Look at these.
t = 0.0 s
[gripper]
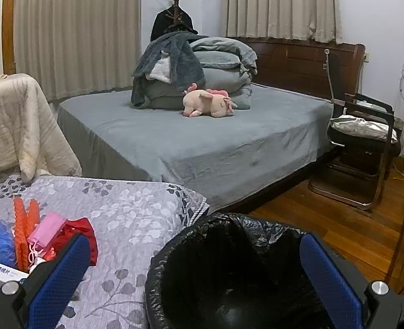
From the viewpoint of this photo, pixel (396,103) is 1.72m away.
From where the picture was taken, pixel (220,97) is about 1.40m away.
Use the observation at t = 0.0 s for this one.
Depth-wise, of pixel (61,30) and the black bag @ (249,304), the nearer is the black bag @ (249,304).
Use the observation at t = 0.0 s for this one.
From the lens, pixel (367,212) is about 1.34m away.
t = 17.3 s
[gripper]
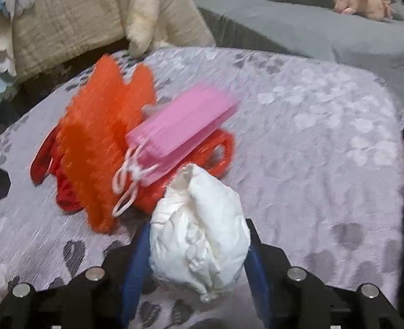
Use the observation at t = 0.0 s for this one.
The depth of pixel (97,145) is 1.26m.
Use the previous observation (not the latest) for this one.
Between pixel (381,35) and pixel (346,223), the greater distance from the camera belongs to pixel (381,35).
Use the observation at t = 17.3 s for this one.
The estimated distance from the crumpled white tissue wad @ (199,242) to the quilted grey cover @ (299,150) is 0.16m.
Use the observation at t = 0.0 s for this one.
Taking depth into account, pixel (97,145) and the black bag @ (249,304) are 1.11m apart.
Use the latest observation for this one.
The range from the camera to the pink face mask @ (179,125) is 0.17m.
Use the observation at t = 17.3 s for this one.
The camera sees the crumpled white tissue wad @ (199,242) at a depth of 0.09m.
